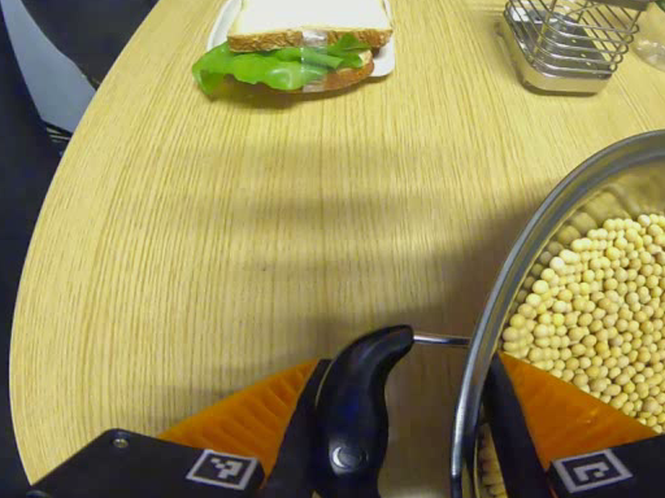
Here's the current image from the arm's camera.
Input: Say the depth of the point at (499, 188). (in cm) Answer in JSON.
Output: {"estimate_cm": 22.1}
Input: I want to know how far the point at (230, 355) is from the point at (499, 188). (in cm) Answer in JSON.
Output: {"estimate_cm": 17.7}
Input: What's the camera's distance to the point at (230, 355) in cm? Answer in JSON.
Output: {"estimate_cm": 19.3}
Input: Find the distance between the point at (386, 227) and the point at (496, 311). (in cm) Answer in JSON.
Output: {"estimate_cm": 10.1}
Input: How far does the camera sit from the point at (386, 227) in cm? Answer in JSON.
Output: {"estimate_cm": 21.6}
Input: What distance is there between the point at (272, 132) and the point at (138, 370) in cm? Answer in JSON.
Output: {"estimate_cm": 17.6}
